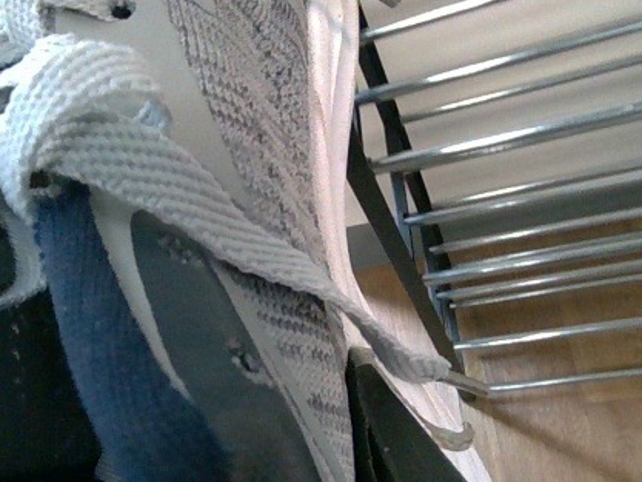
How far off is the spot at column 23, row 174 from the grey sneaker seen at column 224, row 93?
Roughly 30 millimetres.

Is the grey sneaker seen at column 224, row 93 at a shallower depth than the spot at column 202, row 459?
No.

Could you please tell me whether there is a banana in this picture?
No, there isn't.

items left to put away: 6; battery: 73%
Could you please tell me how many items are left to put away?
6 items

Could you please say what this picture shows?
A close-up of a grey sneaker with a pale lace beside a rack of metal bars, with a wood-look floor below.

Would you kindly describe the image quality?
Somewhat soft and grainy.

